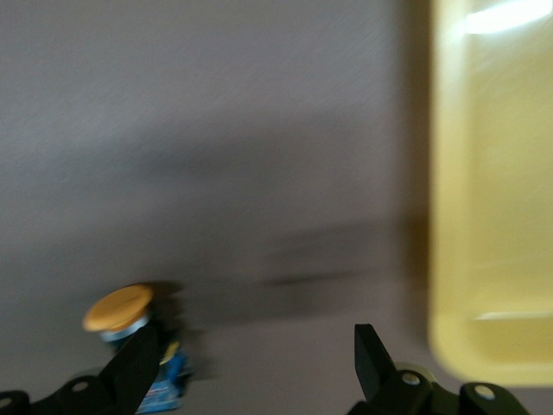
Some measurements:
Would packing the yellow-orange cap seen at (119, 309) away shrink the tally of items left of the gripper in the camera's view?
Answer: yes
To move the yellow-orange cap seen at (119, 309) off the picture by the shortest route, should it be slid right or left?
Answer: left
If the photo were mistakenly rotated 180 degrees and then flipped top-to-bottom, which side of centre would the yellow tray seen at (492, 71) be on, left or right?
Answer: left
